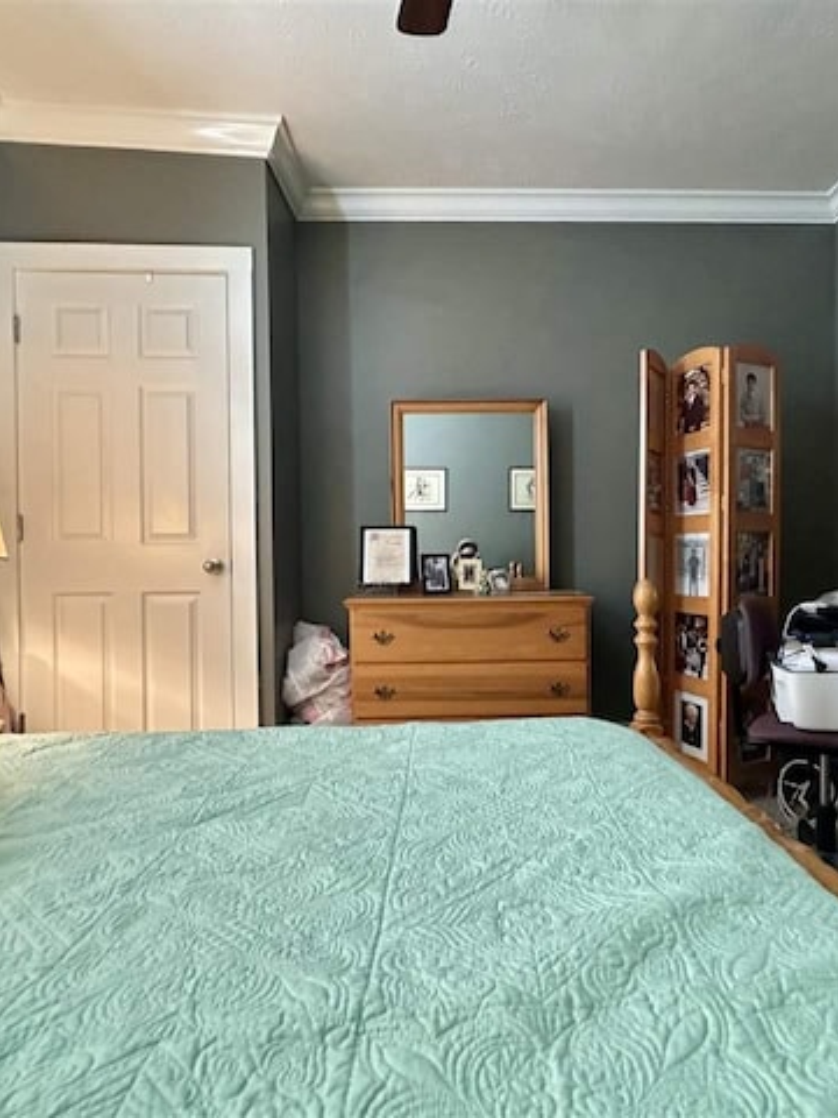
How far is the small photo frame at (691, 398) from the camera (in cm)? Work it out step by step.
Opposite edges: (695, 367), (693, 433)
True span ≈ 28.3 cm
Span in the image = √((695 - 693)² + (433 - 367)²) = 66 px
Focal length ≈ 690 px
Depth = focal length × true span / span in the image = 690 × 28.3 / 66 = 295.9 cm
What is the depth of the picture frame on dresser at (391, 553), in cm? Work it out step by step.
Opposite edges: (388, 526), (388, 588)
True span ≈ 27.9 cm
Span in the image = 588 - 526 = 62 px
Depth = focal length × true span / span in the image = 690 × 27.9 / 62 = 310.5 cm
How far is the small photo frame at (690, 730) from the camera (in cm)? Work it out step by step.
Opposite edges: (691, 693), (691, 756)
True span ≈ 27.0 cm
Span in the image = 756 - 693 = 63 px
Depth = focal length × true span / span in the image = 690 × 27.0 / 63 = 295.7 cm
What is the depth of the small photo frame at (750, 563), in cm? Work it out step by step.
Opposite edges: (753, 531), (753, 594)
True span ≈ 26.2 cm
Span in the image = 594 - 531 = 63 px
Depth = focal length × true span / span in the image = 690 × 26.2 / 63 = 287.0 cm
